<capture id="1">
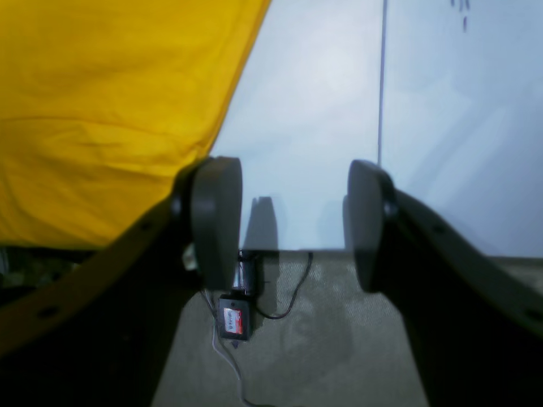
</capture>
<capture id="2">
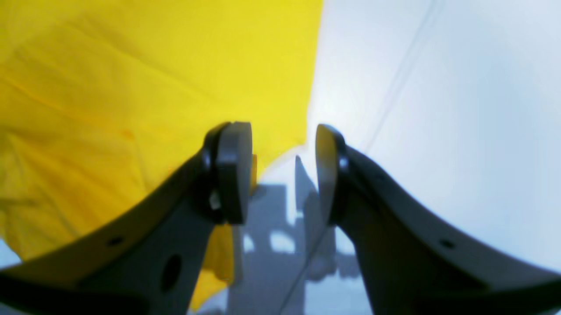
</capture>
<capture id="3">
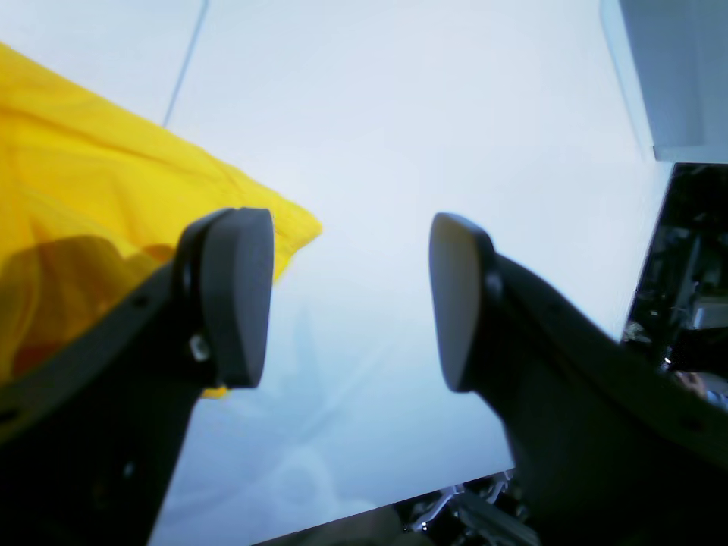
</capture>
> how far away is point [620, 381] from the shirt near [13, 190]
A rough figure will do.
22cm
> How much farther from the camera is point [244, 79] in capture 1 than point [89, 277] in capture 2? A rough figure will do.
13cm
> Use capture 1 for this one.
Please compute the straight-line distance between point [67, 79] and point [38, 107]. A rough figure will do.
3cm
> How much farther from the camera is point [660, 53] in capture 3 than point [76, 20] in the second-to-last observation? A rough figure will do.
37cm
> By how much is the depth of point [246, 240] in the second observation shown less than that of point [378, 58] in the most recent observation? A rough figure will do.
11cm
